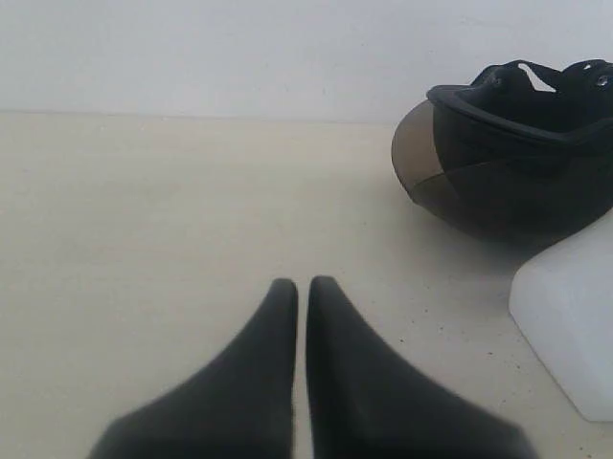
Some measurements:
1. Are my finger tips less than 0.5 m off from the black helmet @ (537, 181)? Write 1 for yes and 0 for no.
1
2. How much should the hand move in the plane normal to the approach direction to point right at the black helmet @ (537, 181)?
right by 0.159 m, then down by 0.026 m
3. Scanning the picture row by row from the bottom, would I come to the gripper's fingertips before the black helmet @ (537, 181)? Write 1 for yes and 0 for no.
1
